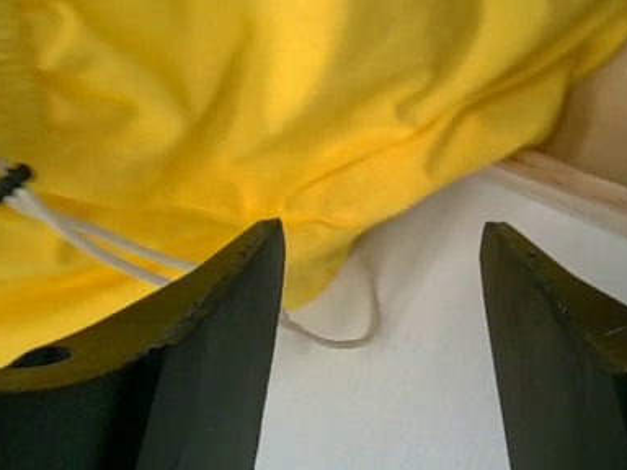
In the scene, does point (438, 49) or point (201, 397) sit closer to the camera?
point (201, 397)

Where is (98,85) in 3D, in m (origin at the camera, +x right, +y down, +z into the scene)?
(-0.105, -0.074, 0.323)

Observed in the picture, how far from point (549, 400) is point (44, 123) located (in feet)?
0.951

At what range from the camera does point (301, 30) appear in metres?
0.317

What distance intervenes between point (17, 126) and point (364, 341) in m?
0.263

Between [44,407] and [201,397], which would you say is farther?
[201,397]

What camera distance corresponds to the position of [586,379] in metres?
0.077

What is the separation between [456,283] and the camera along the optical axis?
0.433 meters

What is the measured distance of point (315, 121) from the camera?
0.344 meters

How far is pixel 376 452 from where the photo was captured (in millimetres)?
429

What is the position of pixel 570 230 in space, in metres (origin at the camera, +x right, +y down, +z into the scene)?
(0.166, -0.002, 0.397)

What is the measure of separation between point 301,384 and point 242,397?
0.376 metres

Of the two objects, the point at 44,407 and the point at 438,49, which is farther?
the point at 438,49

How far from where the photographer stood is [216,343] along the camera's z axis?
0.098m

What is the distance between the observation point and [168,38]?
1.083ft

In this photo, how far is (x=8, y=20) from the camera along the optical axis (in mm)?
297

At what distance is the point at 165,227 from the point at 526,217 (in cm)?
23.1

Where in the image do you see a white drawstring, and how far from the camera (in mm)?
(82, 237), 333 mm
